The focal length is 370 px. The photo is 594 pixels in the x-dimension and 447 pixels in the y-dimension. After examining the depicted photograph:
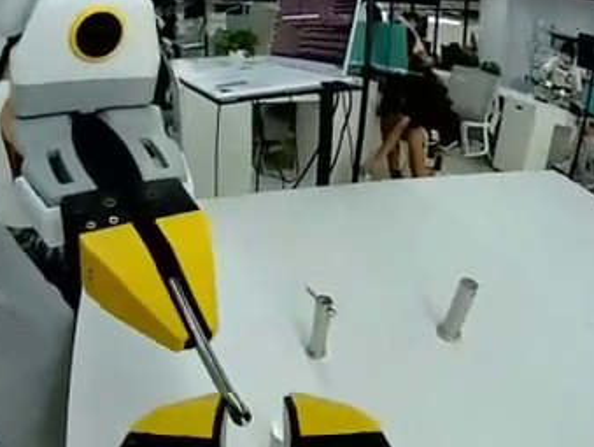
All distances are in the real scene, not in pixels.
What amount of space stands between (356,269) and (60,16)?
396mm

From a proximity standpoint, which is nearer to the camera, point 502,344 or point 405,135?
point 502,344

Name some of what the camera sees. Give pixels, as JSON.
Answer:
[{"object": "thin metal cotter pin", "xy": [204, 339]}]

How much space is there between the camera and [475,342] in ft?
1.116

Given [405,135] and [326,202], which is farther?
[405,135]

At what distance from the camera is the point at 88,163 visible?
136 mm

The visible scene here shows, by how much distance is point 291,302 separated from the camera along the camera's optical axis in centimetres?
38.2

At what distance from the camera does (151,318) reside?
0.345 ft

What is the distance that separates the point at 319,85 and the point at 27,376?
0.599m

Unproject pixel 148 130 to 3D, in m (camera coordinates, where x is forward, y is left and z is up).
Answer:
(0.166, 0.071, 0.046)

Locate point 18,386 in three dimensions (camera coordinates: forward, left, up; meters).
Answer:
(0.226, 0.230, -0.140)

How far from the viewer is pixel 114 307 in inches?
4.35

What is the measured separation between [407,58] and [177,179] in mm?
1887

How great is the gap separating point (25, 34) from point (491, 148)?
3.726m

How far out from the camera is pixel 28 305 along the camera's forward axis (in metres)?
0.272

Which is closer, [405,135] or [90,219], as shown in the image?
[90,219]

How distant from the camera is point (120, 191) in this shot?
13.2 centimetres

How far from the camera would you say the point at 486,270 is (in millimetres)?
456
